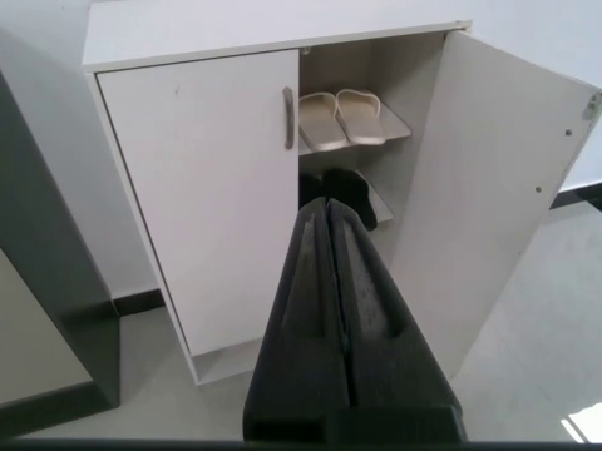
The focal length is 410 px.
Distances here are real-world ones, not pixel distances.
Question: Distance of the spot at (29, 277) relative to the spot at (548, 340)? Tell me briefly.
Answer: About 1.205 m.

Question: Which has the larger depth value, the spot at (203, 399) or the spot at (29, 277)? Tell me briefly.
Answer: My answer is the spot at (203, 399).

Question: Quick one: depth of the spot at (166, 192)? Tell me briefly.
Answer: 0.602 m or so.

Question: What distance separates the spot at (105, 122) from the camera? Tell me briefly.
Answer: It's 0.504 m away.

Question: The spot at (105, 122) is how far from the spot at (203, 399)? Tell me briefly.
Answer: They're about 0.728 m apart.

Question: Who's closer to the camera, the spot at (138, 335) or the spot at (393, 48)? Tell me briefly.
Answer: The spot at (393, 48), it seems.

Question: What's the distance to the spot at (548, 340) from the camera position? Tell me briefly.
Answer: Approximately 1.122 m.

